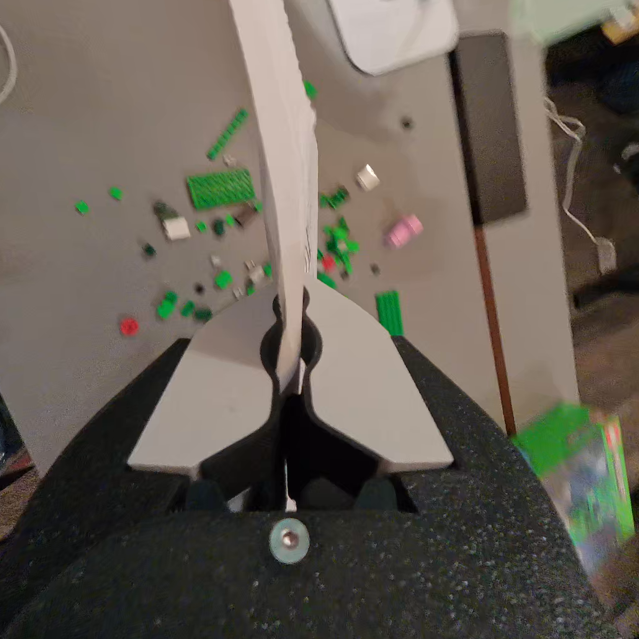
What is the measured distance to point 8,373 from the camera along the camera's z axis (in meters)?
0.28

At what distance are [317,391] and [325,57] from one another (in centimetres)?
42.9

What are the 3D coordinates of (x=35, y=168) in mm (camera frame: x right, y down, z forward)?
(-252, -134, 275)

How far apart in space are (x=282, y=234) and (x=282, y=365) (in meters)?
0.04

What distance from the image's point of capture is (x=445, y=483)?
0.210 ft

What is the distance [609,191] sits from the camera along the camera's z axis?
1783 millimetres

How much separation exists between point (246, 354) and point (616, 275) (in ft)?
7.83

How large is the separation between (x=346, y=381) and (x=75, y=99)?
368 millimetres

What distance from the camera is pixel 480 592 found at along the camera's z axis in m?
0.05

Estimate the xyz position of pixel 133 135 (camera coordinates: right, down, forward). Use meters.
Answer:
(-0.179, -0.176, 0.303)

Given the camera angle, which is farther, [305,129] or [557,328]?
[557,328]

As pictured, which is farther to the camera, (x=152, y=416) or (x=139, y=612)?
(x=152, y=416)

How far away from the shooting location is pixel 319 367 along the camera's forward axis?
0.09 m

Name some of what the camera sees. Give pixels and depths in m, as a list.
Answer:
- white paper bag [280, 149]: 0.071 m
- grey table [67, 49]: 0.273 m
- scattered green bricks [220, 187]: 0.339 m

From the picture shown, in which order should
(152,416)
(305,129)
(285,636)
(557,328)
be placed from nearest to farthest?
(285,636), (152,416), (305,129), (557,328)

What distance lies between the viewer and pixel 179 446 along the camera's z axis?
66 mm

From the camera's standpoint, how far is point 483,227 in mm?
502

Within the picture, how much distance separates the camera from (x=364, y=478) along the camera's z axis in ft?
0.22
